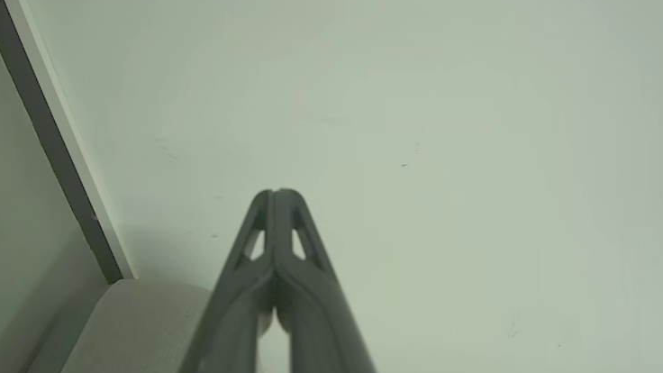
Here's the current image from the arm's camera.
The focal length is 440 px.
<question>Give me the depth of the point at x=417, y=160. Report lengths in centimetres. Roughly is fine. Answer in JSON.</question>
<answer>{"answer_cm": 72}</answer>
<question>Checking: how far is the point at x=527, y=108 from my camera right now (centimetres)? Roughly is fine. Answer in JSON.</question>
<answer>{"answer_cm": 68}</answer>
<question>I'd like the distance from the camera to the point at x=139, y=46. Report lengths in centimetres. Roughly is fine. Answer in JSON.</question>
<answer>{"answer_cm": 59}</answer>
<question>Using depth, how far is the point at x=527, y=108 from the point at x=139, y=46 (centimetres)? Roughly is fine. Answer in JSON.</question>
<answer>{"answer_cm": 57}</answer>
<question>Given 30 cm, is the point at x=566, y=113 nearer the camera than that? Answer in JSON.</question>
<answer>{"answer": false}</answer>
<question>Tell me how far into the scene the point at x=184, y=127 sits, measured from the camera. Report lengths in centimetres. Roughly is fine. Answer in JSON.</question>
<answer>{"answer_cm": 66}</answer>
